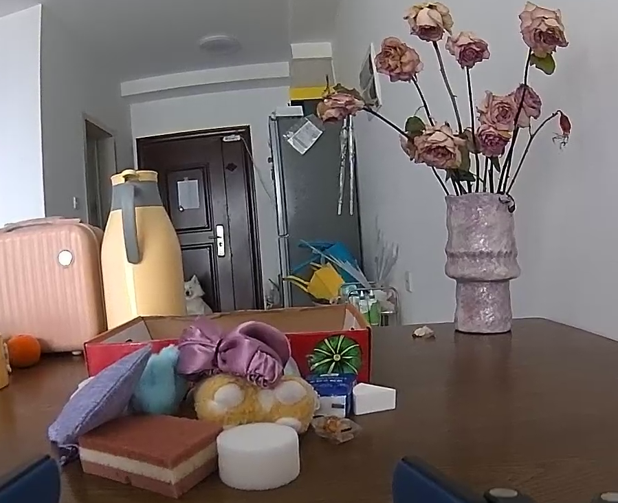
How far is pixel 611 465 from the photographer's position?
12.04 inches

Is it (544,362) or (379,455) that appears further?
(544,362)

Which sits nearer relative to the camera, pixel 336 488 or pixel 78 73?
pixel 336 488

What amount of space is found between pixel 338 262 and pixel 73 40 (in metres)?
2.546

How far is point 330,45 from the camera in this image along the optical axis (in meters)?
3.885

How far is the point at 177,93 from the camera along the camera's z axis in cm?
477.2

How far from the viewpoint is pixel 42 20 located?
2779 mm

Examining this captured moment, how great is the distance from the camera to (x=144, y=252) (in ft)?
2.518

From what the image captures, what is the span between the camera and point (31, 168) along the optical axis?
274.5 cm

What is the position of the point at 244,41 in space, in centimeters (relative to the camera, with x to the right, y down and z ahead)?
(-47.3, -175.6, 398.8)

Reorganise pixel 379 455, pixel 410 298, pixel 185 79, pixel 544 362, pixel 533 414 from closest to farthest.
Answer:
pixel 379 455 < pixel 533 414 < pixel 544 362 < pixel 410 298 < pixel 185 79

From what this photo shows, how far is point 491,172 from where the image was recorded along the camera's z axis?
811mm

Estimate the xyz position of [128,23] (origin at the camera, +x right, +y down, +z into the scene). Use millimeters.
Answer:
(-1222, -1716, 3315)

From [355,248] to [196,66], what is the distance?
2387 mm

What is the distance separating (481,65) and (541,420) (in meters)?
1.037

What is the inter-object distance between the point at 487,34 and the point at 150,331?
1034 mm

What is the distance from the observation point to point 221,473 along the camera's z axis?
0.330 metres
